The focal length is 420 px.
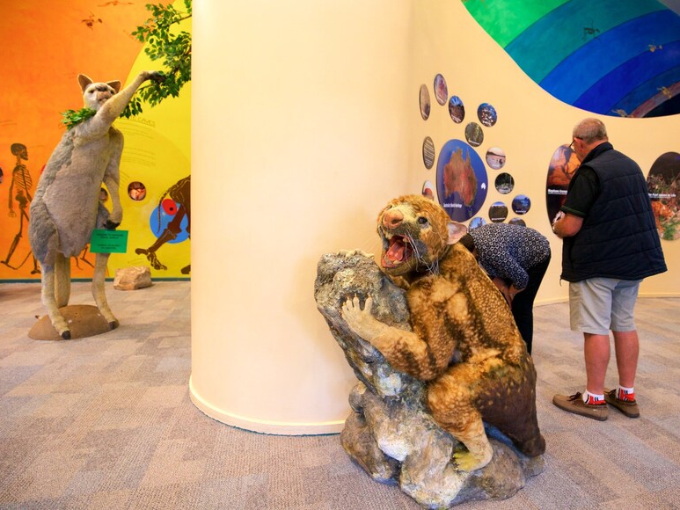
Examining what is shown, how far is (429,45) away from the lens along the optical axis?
359 cm

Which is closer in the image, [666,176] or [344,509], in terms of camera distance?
[344,509]

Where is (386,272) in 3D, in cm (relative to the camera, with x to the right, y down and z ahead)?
(18, 6, 153)

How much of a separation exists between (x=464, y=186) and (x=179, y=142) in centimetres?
453

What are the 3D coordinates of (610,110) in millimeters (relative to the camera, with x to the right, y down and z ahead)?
(5079, -2720, 7413)

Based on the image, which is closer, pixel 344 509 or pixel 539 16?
pixel 344 509

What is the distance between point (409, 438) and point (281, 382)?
2.42 ft

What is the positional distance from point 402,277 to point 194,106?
1.47 meters

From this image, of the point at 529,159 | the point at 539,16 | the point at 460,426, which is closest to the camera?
the point at 460,426

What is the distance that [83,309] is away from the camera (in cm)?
409

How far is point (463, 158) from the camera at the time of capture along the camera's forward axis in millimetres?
4417

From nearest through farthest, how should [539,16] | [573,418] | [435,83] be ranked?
[573,418] → [435,83] → [539,16]

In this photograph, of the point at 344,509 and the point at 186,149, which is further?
the point at 186,149

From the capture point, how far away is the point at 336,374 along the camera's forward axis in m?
2.09

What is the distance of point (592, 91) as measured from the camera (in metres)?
7.10

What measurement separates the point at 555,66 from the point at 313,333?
6.91 m

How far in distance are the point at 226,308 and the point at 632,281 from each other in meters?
2.18

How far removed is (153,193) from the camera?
6.75 metres

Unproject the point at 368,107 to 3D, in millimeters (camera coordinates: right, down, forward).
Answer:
(141, -704, 2004)

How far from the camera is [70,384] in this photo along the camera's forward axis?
9.31ft

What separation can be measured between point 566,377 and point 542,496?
151 cm

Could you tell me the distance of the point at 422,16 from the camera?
10.3 feet

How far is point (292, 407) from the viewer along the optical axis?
2106 mm
